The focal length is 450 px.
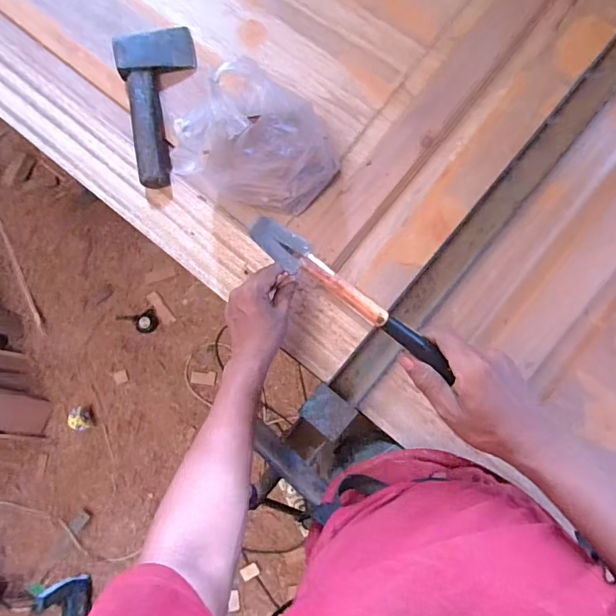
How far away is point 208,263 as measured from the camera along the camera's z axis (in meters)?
0.66

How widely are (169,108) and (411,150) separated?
1.248 ft

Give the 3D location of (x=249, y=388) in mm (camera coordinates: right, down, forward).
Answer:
(-64, 89, 490)

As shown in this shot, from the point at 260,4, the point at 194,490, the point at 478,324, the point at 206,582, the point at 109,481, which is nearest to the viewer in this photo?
the point at 206,582

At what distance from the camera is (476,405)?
1.210 feet

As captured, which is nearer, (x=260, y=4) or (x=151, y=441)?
(x=260, y=4)

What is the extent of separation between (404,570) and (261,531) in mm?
1343

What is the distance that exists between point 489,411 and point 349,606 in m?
0.20

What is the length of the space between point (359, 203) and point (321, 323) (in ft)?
0.60

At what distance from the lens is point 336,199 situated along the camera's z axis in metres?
0.66

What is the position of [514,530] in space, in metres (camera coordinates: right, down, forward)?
(0.156, 0.169, 0.338)

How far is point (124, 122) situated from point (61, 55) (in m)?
0.17

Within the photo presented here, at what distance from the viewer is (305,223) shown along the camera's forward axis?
66.0 centimetres

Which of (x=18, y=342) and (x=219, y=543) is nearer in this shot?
(x=219, y=543)

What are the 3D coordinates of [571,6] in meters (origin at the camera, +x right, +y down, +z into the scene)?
(0.394, -0.450, 0.666)

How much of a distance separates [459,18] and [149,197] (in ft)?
1.80

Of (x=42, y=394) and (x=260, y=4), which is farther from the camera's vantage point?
(x=42, y=394)

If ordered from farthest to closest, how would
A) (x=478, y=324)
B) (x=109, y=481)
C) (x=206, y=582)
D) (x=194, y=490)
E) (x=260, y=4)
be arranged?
(x=109, y=481), (x=260, y=4), (x=478, y=324), (x=194, y=490), (x=206, y=582)

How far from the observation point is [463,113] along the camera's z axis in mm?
663

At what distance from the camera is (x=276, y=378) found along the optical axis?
1.49 metres

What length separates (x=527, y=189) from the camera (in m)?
0.62

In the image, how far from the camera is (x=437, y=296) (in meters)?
0.62

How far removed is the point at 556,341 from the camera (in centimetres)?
61.4
